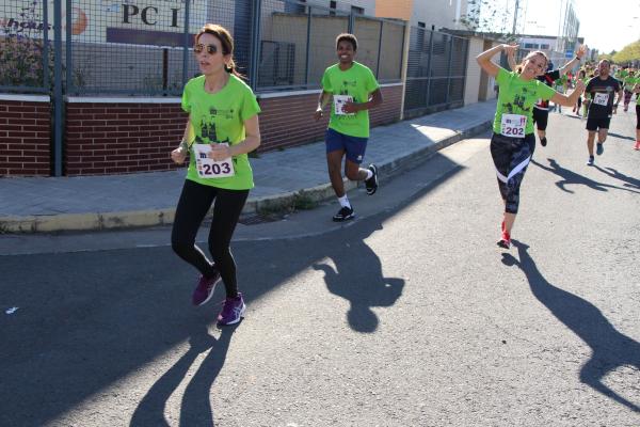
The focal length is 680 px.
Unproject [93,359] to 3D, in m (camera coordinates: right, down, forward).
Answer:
(-1.34, 0.86, 4.02)

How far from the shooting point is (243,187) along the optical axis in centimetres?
448

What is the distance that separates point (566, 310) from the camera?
527cm

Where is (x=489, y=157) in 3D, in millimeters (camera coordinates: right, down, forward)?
(3436, -1138, 13789)

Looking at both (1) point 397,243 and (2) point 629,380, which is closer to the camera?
(2) point 629,380

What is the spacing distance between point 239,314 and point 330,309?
71 centimetres

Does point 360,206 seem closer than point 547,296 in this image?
No

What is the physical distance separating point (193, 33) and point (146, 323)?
6301mm

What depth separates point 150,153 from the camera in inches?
356

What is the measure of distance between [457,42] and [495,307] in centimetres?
1978

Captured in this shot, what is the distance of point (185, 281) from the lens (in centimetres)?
549

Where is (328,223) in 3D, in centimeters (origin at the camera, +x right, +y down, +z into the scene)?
(9, 12, 771)

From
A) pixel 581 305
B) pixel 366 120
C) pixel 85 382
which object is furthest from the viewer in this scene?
pixel 366 120

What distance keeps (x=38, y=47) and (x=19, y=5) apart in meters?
0.55

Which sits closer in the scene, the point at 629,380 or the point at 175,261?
the point at 629,380

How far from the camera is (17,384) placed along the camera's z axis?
3668mm

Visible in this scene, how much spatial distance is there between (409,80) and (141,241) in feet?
44.1

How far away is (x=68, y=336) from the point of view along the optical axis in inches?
170

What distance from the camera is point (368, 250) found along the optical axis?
669cm

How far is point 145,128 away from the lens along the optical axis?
29.3 ft

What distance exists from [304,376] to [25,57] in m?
6.35

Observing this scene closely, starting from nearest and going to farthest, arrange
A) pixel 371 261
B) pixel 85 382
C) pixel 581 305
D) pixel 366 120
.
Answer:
1. pixel 85 382
2. pixel 581 305
3. pixel 371 261
4. pixel 366 120

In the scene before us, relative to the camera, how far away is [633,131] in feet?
67.5
